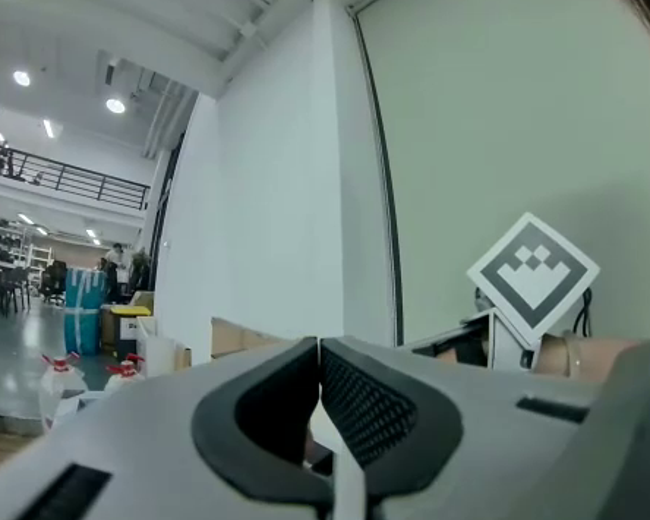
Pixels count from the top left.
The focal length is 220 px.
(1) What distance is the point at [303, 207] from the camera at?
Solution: 0.604 m
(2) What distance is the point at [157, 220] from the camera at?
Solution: 4.402 m
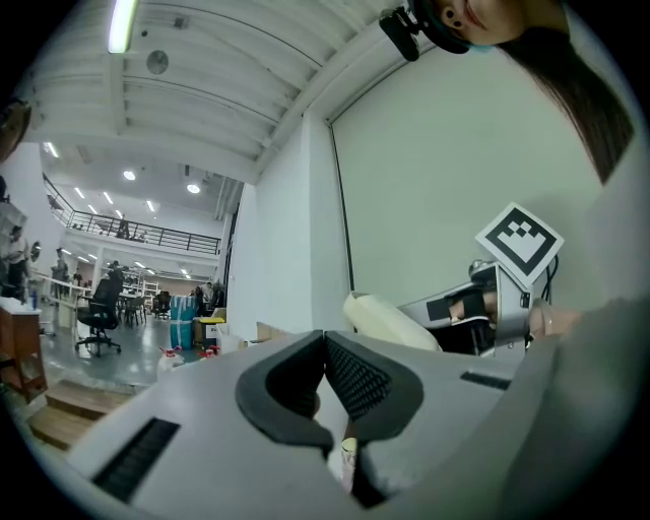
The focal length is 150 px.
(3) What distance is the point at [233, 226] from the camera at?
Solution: 5.510 m
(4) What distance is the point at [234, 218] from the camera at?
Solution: 5.620 m
